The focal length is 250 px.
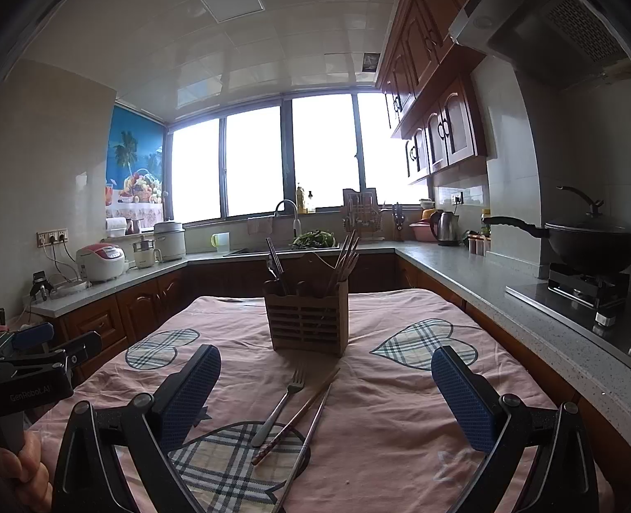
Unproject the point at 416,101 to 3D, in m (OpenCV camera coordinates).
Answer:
(0.579, -0.922, 1.207)

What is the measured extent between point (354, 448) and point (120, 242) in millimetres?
2035

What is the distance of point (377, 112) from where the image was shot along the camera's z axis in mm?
2120

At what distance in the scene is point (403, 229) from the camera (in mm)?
1883

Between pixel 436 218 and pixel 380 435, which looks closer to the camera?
pixel 380 435

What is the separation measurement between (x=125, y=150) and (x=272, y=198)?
5.010 feet

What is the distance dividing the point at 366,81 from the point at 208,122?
164.8cm

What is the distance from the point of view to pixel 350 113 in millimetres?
2150

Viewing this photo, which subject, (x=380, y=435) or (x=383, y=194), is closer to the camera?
(x=380, y=435)

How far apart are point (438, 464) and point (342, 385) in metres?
0.198

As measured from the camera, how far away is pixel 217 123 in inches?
88.79

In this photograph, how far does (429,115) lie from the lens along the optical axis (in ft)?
4.249

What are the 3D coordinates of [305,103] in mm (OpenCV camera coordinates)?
(-113, -1508, 2178)

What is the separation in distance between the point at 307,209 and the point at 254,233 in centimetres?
50.1

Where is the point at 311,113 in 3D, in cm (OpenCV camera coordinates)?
(-4.6, -139.3, 218.7)

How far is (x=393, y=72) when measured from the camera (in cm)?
146.5

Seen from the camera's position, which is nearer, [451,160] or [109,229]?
[451,160]

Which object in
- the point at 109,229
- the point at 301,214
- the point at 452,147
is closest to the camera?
the point at 452,147

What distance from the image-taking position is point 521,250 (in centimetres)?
68.4

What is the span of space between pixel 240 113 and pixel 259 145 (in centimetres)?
43.0

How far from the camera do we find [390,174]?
7.170 ft

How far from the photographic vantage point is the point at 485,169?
1.096m

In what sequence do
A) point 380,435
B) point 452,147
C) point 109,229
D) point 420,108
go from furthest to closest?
1. point 109,229
2. point 420,108
3. point 452,147
4. point 380,435
